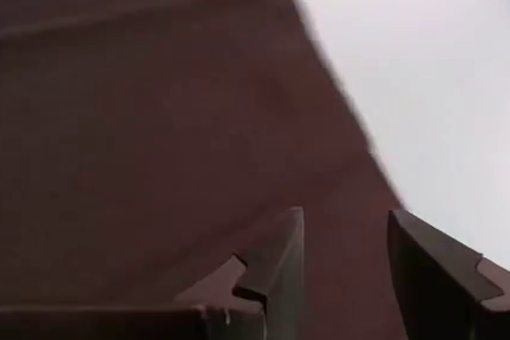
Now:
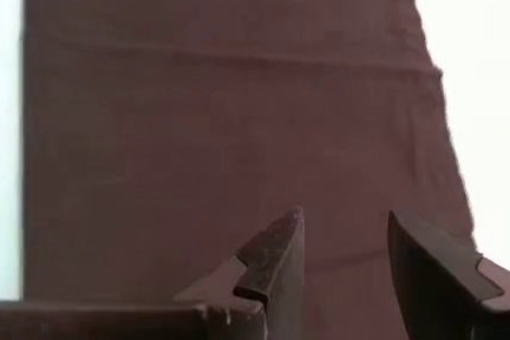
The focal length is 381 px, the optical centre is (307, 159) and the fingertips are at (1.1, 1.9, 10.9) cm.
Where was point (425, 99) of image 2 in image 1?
[285, 15]
